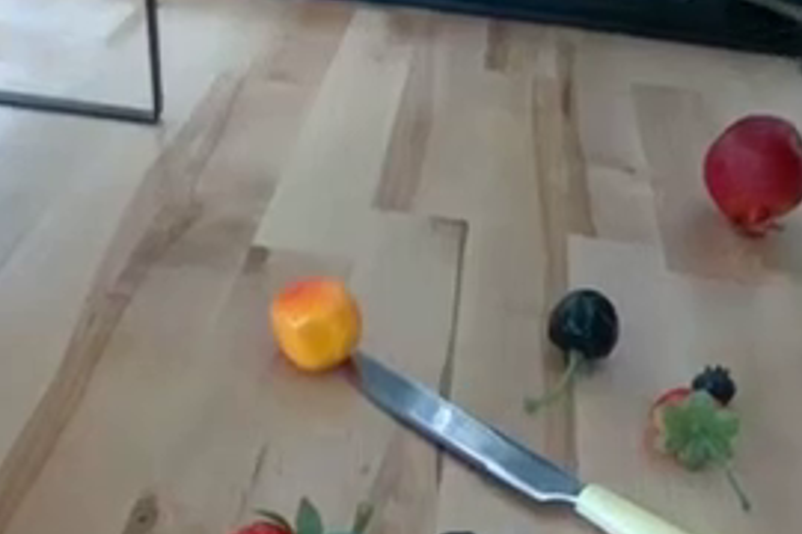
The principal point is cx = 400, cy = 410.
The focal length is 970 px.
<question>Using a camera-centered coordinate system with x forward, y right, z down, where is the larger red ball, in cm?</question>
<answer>42.5, 15.9, -10.8</answer>
